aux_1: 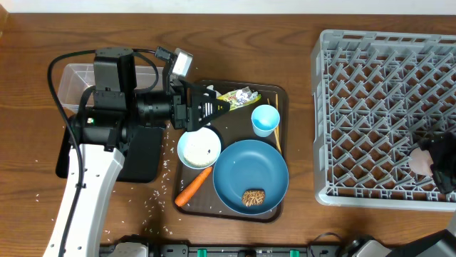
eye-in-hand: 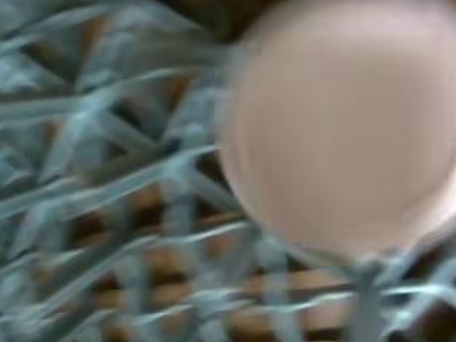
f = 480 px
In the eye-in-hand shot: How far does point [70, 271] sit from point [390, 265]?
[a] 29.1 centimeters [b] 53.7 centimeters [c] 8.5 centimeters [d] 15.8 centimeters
d
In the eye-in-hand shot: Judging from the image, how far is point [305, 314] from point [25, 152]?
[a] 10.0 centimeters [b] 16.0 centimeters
b
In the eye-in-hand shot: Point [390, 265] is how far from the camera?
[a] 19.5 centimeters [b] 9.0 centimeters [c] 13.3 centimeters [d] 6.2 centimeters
a
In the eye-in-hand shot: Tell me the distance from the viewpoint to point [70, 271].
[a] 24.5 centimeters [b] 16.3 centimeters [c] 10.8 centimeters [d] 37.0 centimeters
a
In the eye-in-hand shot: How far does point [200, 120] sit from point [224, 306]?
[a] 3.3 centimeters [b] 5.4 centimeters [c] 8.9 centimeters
c
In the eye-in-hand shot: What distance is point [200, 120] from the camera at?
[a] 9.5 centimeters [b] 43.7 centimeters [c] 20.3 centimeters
c
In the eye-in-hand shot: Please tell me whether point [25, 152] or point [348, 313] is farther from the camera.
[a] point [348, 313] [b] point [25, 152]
b
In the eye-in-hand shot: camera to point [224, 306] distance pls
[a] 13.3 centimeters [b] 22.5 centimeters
b
